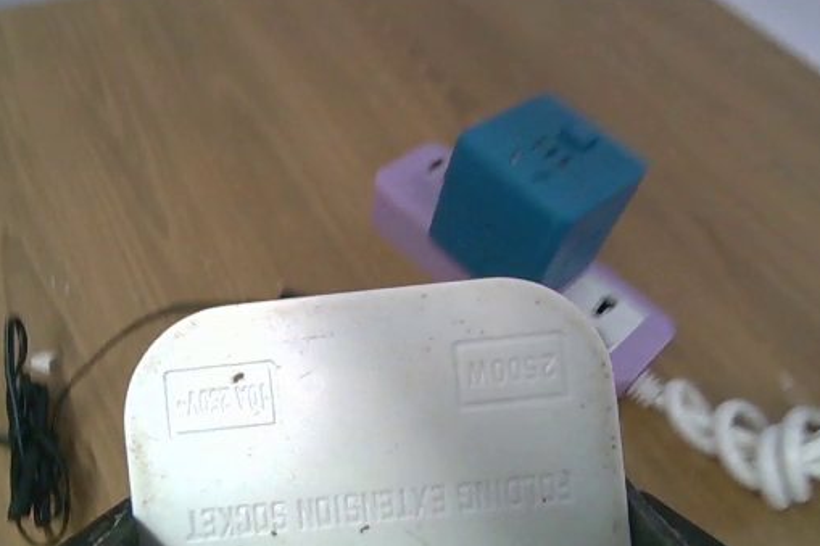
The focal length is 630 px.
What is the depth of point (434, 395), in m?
0.081
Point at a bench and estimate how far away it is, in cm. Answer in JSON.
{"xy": [187, 137], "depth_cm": 36.8}
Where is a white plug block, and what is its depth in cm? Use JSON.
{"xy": [372, 459], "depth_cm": 8.1}
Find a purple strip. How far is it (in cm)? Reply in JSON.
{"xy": [638, 322], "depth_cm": 28.3}
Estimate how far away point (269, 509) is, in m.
0.080
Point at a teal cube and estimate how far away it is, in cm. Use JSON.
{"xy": [542, 194], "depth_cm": 23.6}
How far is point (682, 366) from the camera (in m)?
0.310
